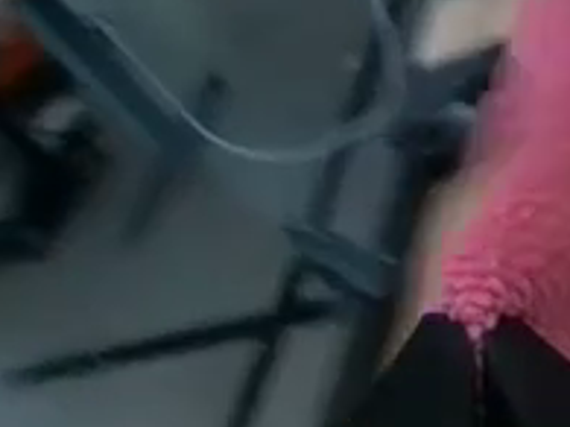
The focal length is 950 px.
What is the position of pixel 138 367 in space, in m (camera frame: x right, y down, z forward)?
(-0.307, 0.329, 2.092)

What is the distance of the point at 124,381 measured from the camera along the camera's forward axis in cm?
208.5

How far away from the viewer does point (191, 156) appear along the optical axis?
2.686m

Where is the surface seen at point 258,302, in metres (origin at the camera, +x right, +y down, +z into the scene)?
(-0.048, 0.183, 1.981)

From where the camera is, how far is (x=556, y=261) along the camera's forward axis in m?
0.113

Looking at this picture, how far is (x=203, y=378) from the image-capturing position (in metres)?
1.914

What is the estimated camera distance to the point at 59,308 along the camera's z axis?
2.517 m

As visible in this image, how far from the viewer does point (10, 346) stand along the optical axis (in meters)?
2.511

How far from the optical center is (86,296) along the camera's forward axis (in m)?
2.467

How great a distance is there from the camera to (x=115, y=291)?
94.28 inches

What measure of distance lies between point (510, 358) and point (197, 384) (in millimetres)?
1861

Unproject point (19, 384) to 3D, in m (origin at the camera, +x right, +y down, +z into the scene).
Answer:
(-0.626, 0.408, 2.358)

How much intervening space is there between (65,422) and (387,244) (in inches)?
70.44

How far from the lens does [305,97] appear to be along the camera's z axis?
2455mm
